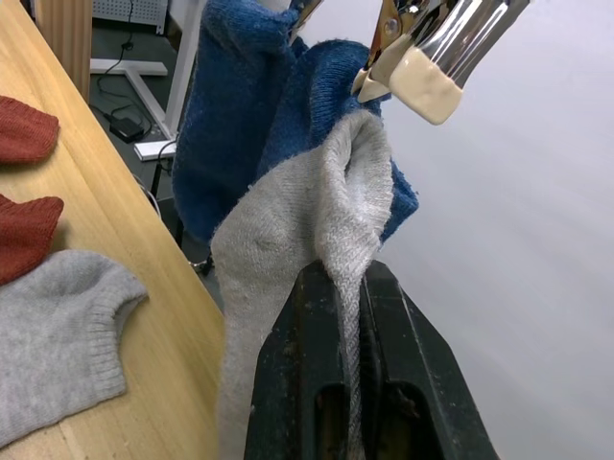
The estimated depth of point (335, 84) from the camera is 4.6 in.
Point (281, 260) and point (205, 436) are 5.3 in apart.
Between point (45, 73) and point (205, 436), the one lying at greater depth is point (45, 73).
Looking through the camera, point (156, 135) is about 48.2 in away.
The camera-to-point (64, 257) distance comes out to 8.2 in.
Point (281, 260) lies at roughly 4.0 in from the camera.
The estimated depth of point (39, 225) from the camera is 8.2 in.
